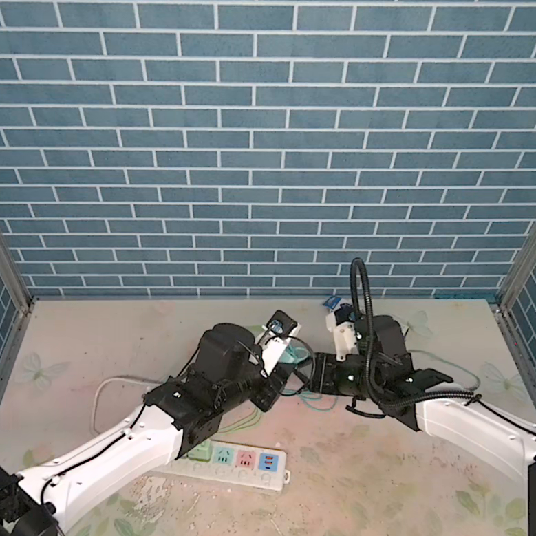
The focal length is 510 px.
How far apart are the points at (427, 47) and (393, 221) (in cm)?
35.2
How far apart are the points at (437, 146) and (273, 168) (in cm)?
31.8
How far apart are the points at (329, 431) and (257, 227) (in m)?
0.47
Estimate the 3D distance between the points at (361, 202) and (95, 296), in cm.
68.3
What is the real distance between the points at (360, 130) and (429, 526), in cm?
73.3
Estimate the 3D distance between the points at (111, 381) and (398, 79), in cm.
78.3
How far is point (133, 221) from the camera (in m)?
1.11
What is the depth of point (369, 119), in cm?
93.5
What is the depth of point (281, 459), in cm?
93.8
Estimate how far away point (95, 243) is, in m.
1.15
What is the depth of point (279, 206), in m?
1.08
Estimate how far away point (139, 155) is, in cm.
99.1
